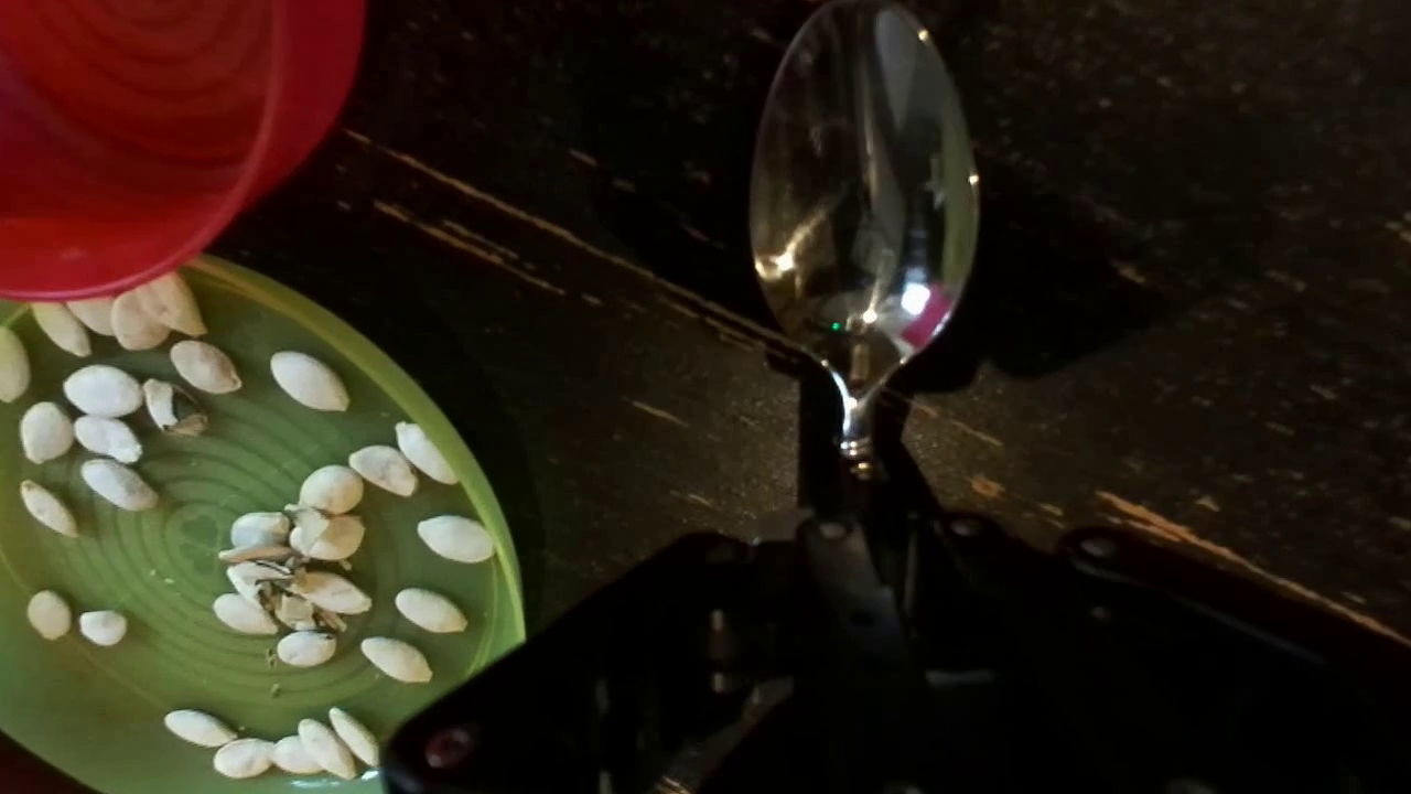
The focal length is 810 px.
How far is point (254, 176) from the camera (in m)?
0.128
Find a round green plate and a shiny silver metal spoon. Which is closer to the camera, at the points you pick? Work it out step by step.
Round green plate: pixel (167, 662), depth ≈ 24.4 cm
Shiny silver metal spoon: pixel (865, 188), depth ≈ 14.7 cm
Comparison: 14.7 < 24.4
Closer: shiny silver metal spoon
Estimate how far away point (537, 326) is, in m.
0.186
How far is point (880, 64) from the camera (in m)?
0.142
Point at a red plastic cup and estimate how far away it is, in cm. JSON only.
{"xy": [167, 132], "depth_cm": 17.4}
